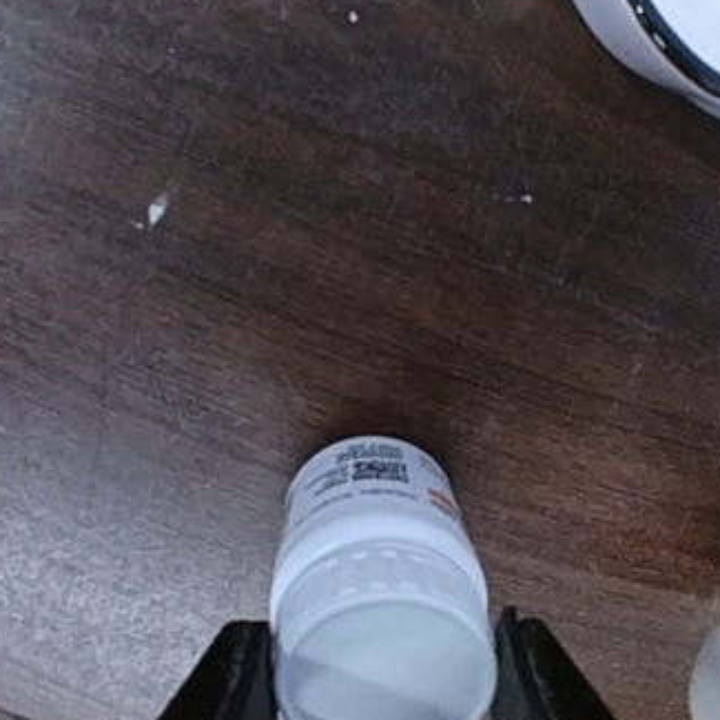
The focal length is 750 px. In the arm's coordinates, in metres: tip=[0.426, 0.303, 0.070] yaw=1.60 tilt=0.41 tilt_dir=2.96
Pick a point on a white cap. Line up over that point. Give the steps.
White cap: pixel (388, 667)
Where the gripper would land: (384, 652)
Error right in the picture ≈ 0.000 m
Error up in the picture ≈ 0.002 m
Picture right, in the arm's axes = (cos(yaw), sin(yaw)) = (cos(1.60), sin(1.60)) = (-0.029, 1.000)
Picture up, in the arm's axes = (-sin(yaw), cos(yaw)) = (-1.000, -0.029)
Move = error right × picture right + error up × picture up = 0.000 × (-0.029, 1.000) + 0.002 × (-1.000, -0.029) = (-0.002, 0.000) m
Target = tip + move = (0.426, 0.303) + (-0.002, 0.000) = (0.424, 0.303) m
Length of the move = √((-0.002)² + 0.000²) = 0.002 m
Already lined up (within 0.02 m)? 0.002 < 0.02, so yes
